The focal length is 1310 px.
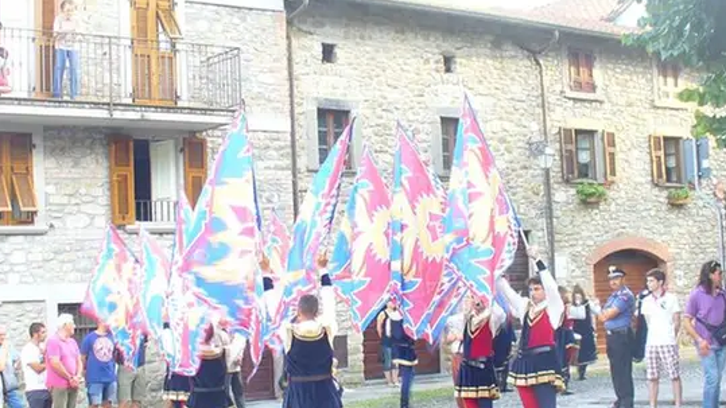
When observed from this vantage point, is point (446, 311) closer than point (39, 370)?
Yes

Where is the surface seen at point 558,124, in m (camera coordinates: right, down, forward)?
(4.33, -1.76, 28.96)

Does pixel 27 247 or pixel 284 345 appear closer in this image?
pixel 284 345

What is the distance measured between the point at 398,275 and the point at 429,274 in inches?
17.5

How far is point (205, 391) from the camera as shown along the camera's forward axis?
477 inches

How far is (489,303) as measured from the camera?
11.8 meters

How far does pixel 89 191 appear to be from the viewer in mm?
22088

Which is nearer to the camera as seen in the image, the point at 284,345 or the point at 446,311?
the point at 284,345

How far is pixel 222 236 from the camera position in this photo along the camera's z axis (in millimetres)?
12316

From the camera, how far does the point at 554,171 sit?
1135 inches

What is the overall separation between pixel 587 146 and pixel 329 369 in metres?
19.8

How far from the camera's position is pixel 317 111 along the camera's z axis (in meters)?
24.9

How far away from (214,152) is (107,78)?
2.45 meters

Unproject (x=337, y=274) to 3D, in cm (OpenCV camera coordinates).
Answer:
(-29, 79, 1485)

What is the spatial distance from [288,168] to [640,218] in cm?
996

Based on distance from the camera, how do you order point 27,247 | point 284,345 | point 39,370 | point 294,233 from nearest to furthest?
point 284,345
point 294,233
point 39,370
point 27,247

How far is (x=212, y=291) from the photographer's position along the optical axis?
40.0 ft

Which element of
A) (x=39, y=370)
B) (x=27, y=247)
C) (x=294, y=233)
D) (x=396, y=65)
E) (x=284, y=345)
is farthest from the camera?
(x=396, y=65)

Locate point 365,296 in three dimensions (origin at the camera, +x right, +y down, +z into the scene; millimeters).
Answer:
(30, 1017, 14369)

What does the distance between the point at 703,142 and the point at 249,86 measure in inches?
333

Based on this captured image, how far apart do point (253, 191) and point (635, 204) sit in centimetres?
1920

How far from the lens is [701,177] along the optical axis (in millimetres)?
22827

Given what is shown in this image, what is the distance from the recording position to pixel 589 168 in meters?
29.7
